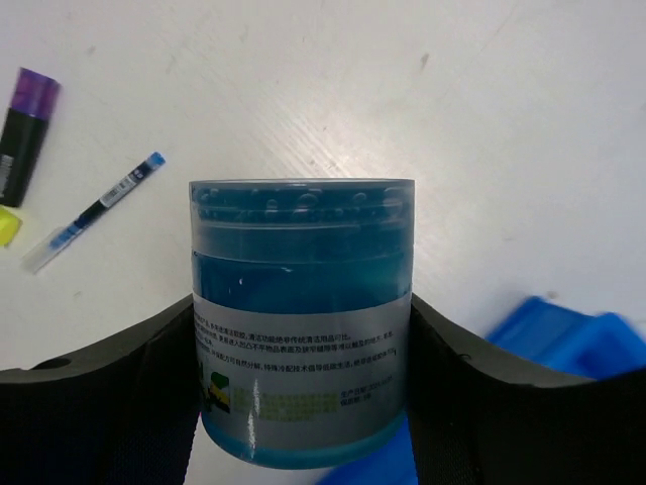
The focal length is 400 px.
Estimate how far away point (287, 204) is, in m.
0.09
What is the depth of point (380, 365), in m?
0.10
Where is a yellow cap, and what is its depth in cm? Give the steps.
Location: (10, 222)
Edge pixels: (11, 212), (11, 241)
Apparent size = 241 - 212 = 29 px
Real size ≈ 2.3 cm
Depth = focal length · real size / apparent size = 400 · 2.3 / 29 = 31.7 cm
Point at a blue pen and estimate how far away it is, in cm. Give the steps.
Location: (59, 239)
Edge pixels: (24, 268), (161, 156)
Apparent size = √((161 - 24)² + (268 - 156)²) = 177 px
Real size ≈ 14.5 cm
Depth = focal length · real size / apparent size = 400 · 14.5 / 177 = 32.8 cm
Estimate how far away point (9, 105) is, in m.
0.29
